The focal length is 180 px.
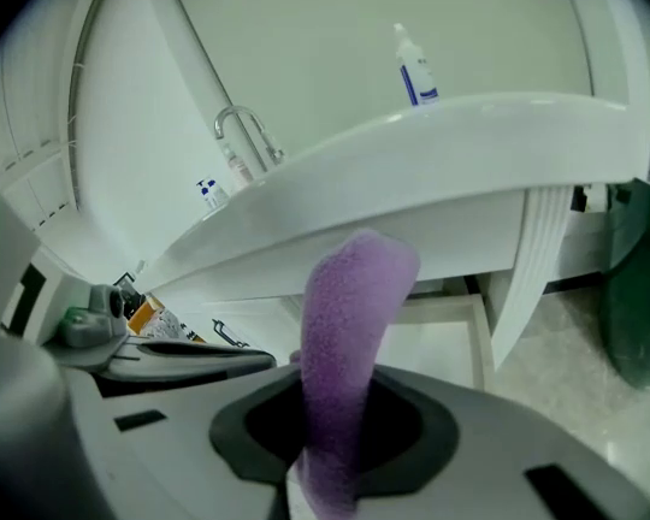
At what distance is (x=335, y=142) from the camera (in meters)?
0.08

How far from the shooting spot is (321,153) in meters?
0.09

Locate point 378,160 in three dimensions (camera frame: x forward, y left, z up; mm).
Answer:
(82, -26, 50)

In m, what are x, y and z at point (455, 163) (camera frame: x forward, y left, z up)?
(0.069, -0.061, 0.047)

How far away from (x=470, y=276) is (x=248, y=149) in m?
0.94

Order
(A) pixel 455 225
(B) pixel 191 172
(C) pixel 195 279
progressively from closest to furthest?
1. (A) pixel 455 225
2. (C) pixel 195 279
3. (B) pixel 191 172

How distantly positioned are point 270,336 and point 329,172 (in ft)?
1.20

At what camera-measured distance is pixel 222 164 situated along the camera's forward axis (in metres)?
0.65

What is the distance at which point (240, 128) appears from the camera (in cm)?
70.0

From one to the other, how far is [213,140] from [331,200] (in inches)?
31.08

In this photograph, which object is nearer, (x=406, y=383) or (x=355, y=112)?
(x=406, y=383)

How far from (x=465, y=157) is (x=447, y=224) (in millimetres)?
65

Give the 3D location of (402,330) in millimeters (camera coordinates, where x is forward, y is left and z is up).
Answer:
(262, -123, -113)

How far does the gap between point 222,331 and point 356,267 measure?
0.51 meters

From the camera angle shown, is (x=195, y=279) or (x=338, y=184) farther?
(x=195, y=279)

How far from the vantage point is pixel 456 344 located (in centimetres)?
20.6

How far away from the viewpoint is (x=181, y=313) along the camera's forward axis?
20.50 inches

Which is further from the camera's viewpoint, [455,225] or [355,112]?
[355,112]

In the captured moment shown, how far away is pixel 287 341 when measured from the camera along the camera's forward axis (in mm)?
355

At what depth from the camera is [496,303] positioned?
164 mm

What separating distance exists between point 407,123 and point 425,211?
6.8cm

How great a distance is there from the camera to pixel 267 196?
11.5 centimetres

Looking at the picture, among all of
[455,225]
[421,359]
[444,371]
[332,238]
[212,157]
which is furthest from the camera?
[212,157]
